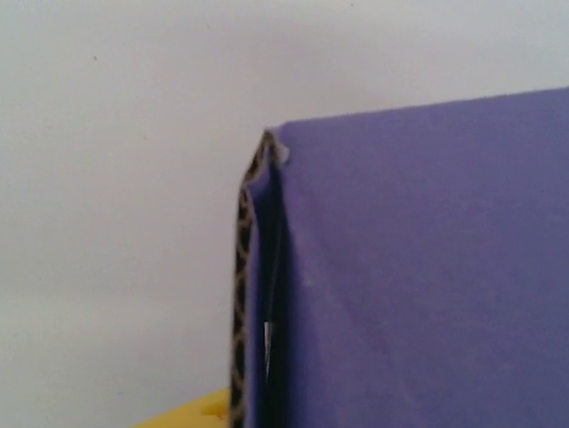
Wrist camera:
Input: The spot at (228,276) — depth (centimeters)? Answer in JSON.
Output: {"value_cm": 25.5}
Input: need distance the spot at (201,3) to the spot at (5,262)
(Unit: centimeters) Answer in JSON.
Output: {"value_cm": 20.7}
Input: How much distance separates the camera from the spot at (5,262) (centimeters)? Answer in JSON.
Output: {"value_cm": 22.2}
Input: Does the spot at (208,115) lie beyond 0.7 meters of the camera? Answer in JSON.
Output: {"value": false}
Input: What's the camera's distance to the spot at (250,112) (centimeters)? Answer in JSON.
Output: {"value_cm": 30.1}
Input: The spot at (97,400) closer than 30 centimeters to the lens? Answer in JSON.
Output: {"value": true}
